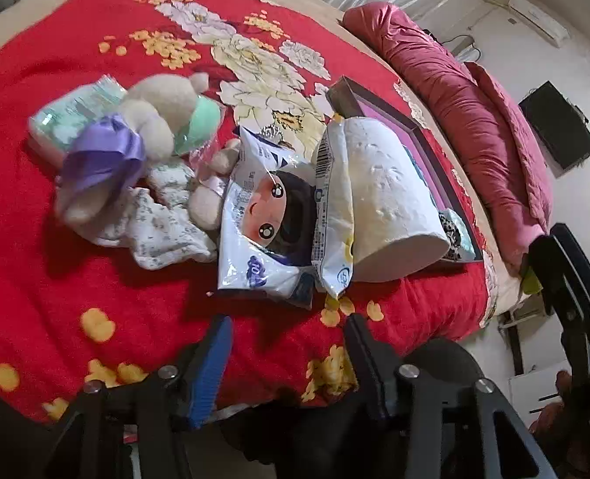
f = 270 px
What distance is point 460,193 from the camera at (centimetres)? Roughly is fine. -> 54 centimetres
How much deeper does point 409,257 sit in the image than point 108,346 (centimetres)? Roughly is fine. -> 9 centimetres
Work out how far point 303,32 is from point 449,332. Report lengths in centimetres. Roughly is fine. -> 65 centimetres
Given point 449,332 and point 67,190, return the one closer to the camera. -> point 67,190
How far is point 176,457 from me, looking through this camera (centimetres)? Roughly is fine. -> 4 centimetres
What's the camera depth reading for point 303,32 (centimetres)? Roughly is fine. -> 48 centimetres
distance from point 409,257 to point 67,190 (centimetres)? Roughly is fine. -> 22 centimetres
How far is point 176,457 to point 460,193 (centimetres)? Roughly is fine. -> 67 centimetres
